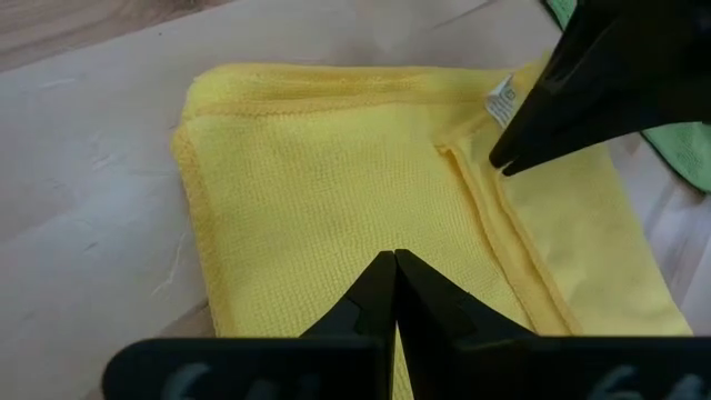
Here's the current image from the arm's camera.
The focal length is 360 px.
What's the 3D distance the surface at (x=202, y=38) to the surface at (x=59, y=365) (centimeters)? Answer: 11.2 cm
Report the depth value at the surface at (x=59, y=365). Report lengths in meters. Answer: 0.094 m
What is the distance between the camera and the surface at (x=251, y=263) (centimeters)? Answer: 11.8 cm
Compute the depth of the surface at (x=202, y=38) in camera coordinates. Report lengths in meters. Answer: 0.131 m
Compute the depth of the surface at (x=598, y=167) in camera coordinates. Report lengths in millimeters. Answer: 196 mm
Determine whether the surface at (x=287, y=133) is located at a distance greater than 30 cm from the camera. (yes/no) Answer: no
